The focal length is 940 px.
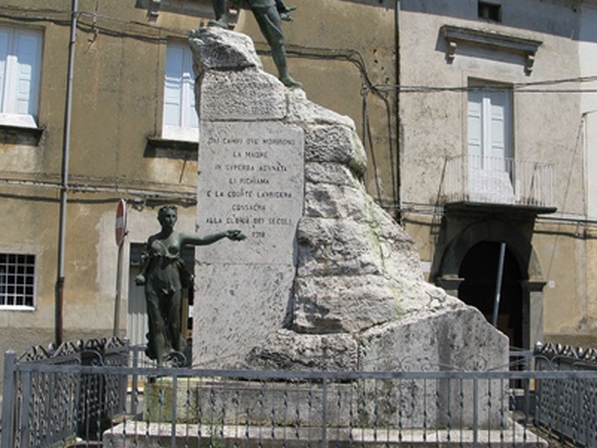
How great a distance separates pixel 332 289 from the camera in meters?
7.97

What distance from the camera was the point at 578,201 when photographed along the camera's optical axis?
20.1 meters

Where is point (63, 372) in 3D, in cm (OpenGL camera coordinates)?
(-182, -115, -739)

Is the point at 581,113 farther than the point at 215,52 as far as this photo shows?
Yes

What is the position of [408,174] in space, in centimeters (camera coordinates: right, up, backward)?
(222, 99, -1875)

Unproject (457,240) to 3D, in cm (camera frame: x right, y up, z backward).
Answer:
(322, -33, -1888)

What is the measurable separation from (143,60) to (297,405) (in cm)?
1111

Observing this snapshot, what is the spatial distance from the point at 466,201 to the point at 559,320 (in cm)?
350

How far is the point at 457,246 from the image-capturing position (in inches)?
743

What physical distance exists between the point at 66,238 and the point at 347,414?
9.65 meters

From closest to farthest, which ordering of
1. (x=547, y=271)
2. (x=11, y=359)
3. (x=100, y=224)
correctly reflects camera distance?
(x=11, y=359), (x=100, y=224), (x=547, y=271)

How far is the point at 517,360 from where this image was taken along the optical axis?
452 inches

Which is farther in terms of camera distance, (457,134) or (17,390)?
(457,134)

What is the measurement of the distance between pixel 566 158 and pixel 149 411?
47.7ft

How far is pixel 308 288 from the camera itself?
8060mm

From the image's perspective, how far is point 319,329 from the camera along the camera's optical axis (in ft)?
26.0

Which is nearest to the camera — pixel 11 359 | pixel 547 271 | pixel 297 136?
pixel 11 359

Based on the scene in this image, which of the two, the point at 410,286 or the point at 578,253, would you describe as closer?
the point at 410,286

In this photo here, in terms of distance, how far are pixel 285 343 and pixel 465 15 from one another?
1339 centimetres

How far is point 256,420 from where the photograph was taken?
302 inches

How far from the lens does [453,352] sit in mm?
7921

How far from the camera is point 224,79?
8.48m

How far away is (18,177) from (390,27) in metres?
7.95
